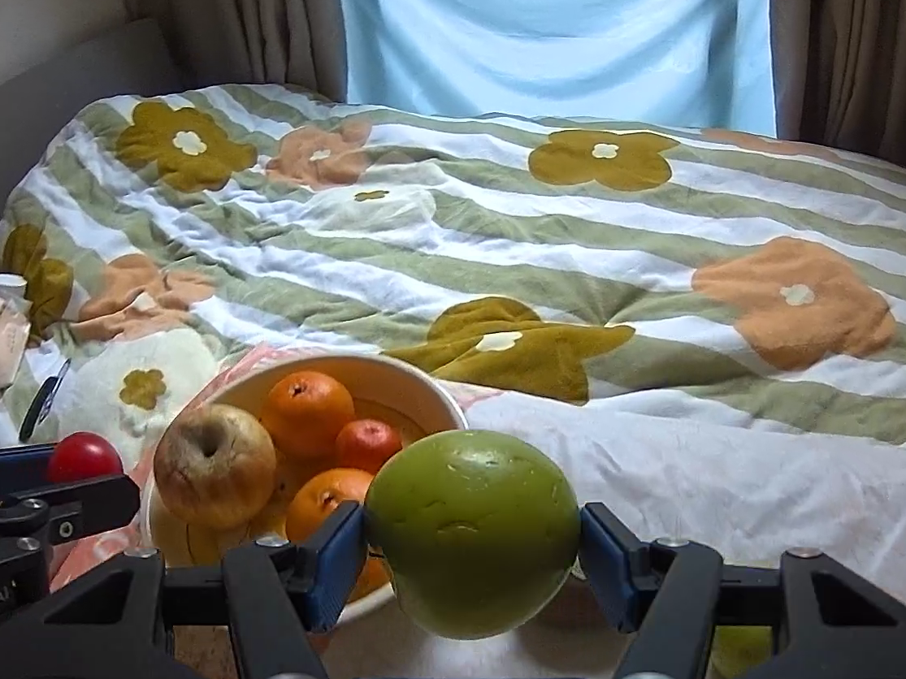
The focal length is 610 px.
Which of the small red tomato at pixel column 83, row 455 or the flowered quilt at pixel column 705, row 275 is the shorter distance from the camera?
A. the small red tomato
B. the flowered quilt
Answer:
A. the small red tomato
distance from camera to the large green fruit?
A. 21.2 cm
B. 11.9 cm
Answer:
B. 11.9 cm
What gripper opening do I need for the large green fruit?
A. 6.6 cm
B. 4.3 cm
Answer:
B. 4.3 cm
